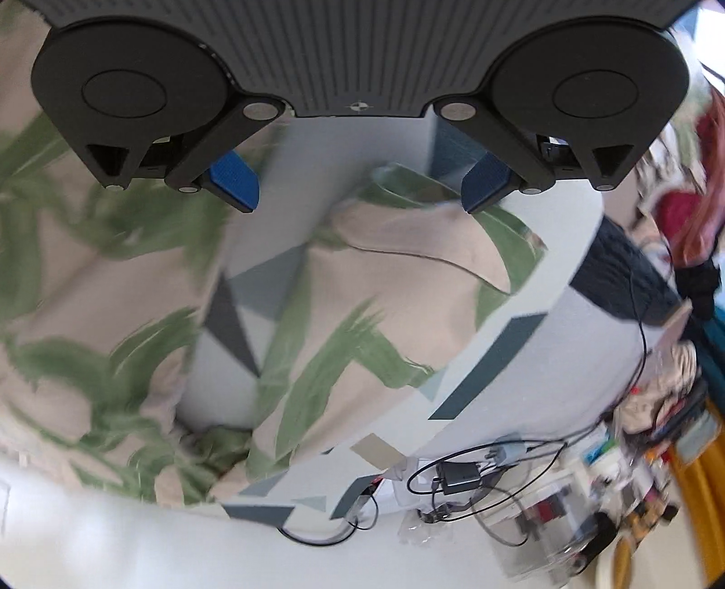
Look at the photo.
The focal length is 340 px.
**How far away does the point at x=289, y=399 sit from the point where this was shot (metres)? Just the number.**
0.236

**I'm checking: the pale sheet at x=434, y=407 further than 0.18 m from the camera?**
yes

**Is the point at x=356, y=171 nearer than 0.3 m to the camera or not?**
yes

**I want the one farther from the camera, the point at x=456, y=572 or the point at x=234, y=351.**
point at x=456, y=572

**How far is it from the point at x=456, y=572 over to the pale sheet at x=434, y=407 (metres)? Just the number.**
0.460

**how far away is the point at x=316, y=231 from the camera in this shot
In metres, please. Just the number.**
0.182

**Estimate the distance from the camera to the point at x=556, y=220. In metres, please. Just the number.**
0.200

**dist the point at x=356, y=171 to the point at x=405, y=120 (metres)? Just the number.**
0.038

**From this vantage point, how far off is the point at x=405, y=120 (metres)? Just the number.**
0.159

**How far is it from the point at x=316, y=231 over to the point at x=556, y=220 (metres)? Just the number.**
0.159

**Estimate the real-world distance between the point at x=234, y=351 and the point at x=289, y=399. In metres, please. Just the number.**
0.054

